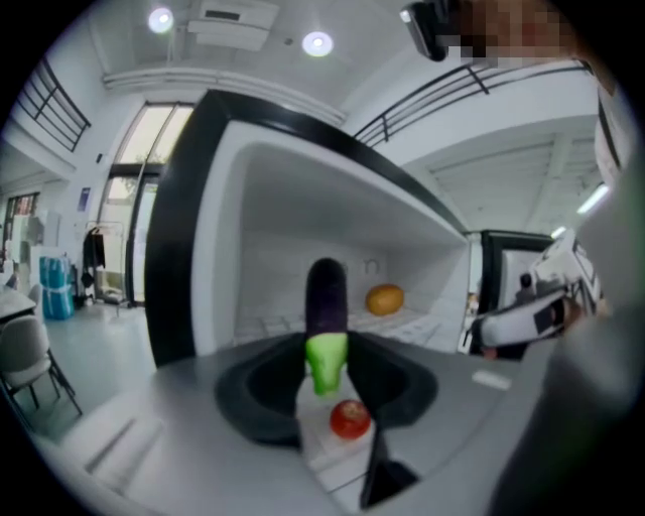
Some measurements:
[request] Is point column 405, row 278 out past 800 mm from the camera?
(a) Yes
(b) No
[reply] b
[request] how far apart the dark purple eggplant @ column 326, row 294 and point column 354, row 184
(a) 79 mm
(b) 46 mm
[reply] a
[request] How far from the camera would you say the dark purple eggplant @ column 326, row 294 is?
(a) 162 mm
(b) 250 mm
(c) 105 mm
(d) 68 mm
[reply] c
